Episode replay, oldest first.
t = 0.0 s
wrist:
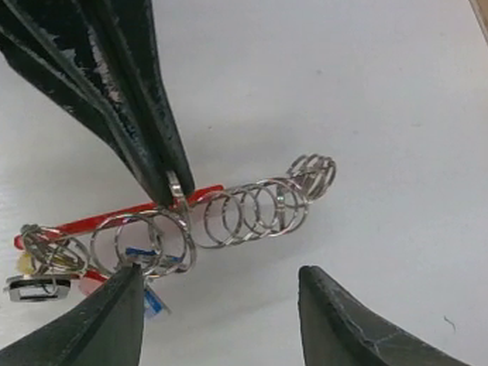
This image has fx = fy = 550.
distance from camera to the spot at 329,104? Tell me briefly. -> About 0.335 m.
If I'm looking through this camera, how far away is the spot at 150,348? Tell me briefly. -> The spot at 150,348 sits about 0.266 m away.
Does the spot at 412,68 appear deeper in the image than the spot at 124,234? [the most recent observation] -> yes
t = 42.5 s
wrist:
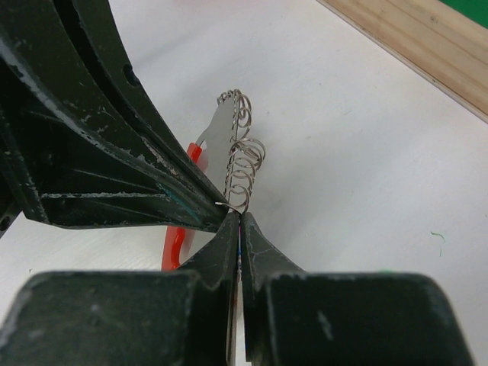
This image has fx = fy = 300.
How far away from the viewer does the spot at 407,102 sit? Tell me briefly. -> Looks like 0.263 m.
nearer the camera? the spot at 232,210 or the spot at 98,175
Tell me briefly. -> The spot at 98,175, by the look of it.
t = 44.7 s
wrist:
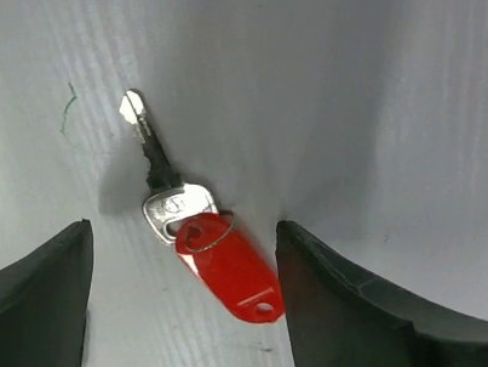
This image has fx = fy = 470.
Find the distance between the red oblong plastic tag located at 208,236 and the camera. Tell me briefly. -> I'd estimate 0.152 m.
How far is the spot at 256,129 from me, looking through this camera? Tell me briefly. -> The camera is 0.139 m from the spot at 256,129.
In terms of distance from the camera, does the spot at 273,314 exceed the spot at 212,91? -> yes
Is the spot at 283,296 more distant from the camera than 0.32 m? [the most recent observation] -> no
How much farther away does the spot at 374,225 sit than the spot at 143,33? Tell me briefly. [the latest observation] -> About 0.024 m further away.
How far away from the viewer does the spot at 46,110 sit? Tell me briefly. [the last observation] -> I'd estimate 0.140 m.
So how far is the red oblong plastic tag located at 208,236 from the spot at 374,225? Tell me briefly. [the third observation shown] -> Straight line: 0.052 m.
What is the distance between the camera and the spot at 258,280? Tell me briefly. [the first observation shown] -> It's about 0.291 m away.
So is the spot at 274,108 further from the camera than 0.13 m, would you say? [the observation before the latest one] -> yes
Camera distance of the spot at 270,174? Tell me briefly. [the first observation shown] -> Depth: 0.311 m.
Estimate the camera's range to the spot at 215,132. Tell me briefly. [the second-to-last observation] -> Roughly 0.211 m from the viewpoint.
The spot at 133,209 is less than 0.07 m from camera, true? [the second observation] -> no
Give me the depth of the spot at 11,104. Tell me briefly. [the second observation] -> Its depth is about 0.085 m.
